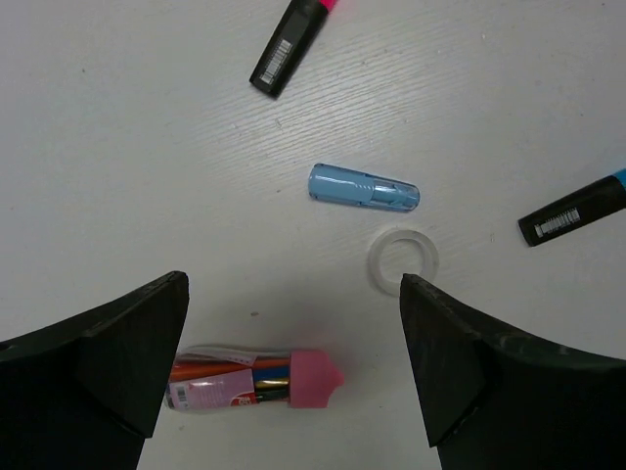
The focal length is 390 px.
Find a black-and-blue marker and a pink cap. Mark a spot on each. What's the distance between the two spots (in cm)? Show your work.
Black-and-blue marker: pixel (599, 200), depth: about 28.3 cm
Pink cap: pixel (316, 377), depth: about 28.7 cm
Gap in the image plane: about 24.9 cm
Depth gap = 28.7 - 28.3 = 0.4 cm
Straight-line distance = sqrt(gap in the image plane^2 + depth gap^2) = sqrt(24.9^2 + 0.4^2) = 24.9 cm
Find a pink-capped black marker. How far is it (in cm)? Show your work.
Location: (303, 20)
Opposite edges: (273, 31), (306, 50)
Span in the image = sqrt((306 - 273)^2 + (50 - 31)^2) = 38 px
True span: about 2.6 cm
Depth = focal length * true span / span in the image = 390 * 2.6 / 38 = 26.7 cm
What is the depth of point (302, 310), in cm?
31.3
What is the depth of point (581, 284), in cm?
30.4
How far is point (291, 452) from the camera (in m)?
0.33
